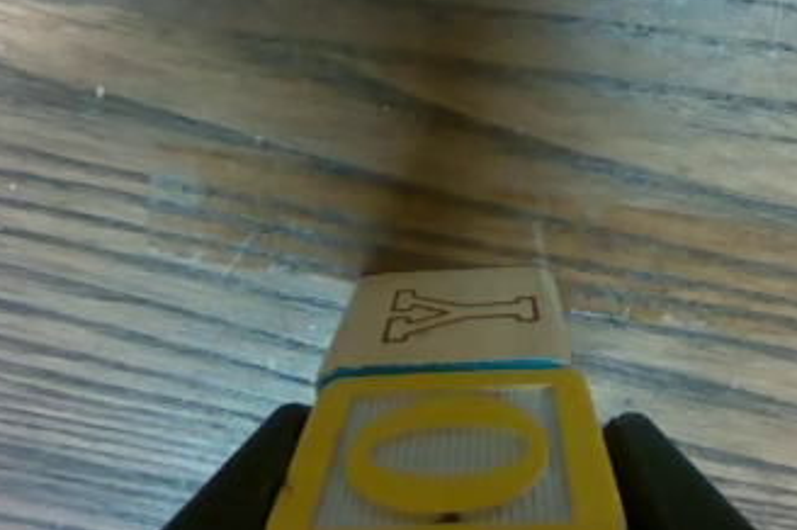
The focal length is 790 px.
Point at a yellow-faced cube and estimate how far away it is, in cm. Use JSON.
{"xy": [448, 458], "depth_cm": 7.3}
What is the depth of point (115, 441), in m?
0.127
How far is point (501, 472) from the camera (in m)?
0.071
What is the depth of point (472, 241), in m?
0.120
